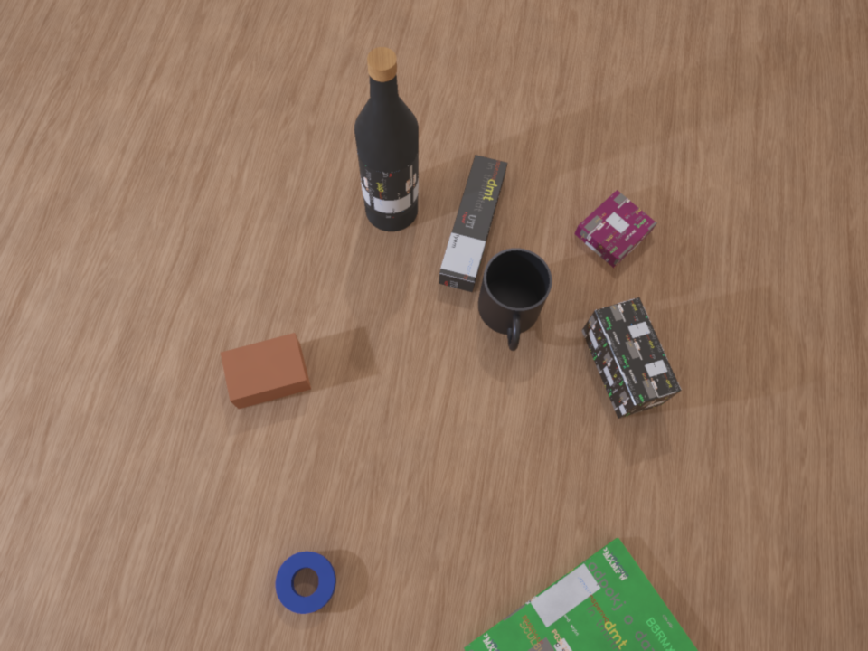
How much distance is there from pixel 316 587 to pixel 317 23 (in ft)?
2.763

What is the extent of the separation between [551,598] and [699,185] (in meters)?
0.617

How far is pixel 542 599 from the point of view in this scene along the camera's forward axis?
0.799 m

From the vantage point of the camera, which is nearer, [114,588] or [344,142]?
[114,588]

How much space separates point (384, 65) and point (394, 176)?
0.164 metres

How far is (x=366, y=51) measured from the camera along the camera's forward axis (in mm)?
1085

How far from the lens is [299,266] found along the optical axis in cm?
95.3

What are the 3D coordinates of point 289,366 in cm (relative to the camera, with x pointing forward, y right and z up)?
(85.7, -17.9, -5.1)

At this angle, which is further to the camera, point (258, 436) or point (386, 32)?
point (386, 32)

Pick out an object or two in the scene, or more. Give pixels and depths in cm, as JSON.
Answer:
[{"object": "block", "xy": [265, 371], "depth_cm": 85.4}, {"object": "box", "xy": [473, 223], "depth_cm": 94.1}]

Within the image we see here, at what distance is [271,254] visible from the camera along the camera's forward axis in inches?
37.73

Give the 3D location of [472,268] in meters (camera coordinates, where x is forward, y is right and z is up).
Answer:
(0.917, 0.051, 0.075)

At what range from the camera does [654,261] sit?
968 mm

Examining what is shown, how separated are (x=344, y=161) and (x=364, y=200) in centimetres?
11.2

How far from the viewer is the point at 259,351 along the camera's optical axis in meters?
0.863

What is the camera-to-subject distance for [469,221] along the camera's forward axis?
0.942 metres

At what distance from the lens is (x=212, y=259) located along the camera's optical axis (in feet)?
3.127

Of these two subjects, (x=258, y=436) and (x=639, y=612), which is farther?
(x=258, y=436)
